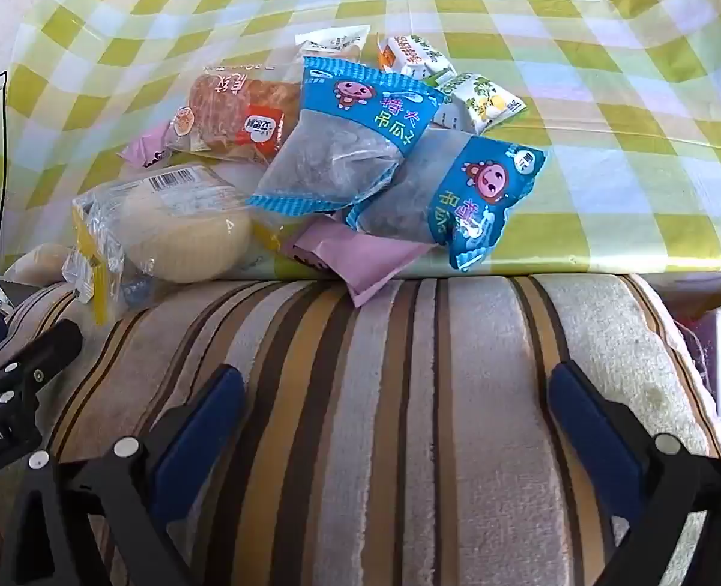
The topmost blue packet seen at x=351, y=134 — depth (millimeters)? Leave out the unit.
157

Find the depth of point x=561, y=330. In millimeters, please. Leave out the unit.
123

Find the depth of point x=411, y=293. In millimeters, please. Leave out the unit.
152

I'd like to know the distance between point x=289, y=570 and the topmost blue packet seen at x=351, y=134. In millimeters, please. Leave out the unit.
164

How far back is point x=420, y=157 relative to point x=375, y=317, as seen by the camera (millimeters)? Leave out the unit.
31

